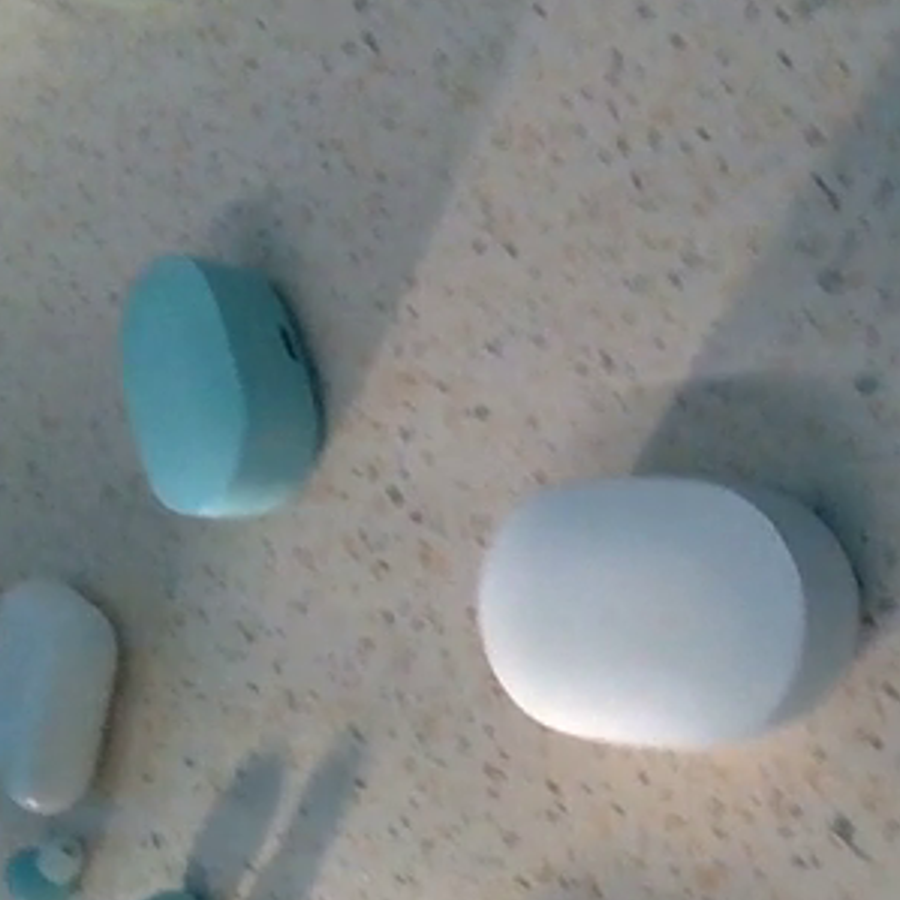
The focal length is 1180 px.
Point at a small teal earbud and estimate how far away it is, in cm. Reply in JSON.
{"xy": [43, 874], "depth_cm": 32.2}
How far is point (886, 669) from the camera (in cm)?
17.5
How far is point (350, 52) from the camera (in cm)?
25.3
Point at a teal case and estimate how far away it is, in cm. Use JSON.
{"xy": [221, 383], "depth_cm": 24.4}
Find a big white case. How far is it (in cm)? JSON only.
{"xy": [666, 606], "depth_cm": 17.0}
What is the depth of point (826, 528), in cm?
17.6
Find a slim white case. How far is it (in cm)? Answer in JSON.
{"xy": [49, 690], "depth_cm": 30.2}
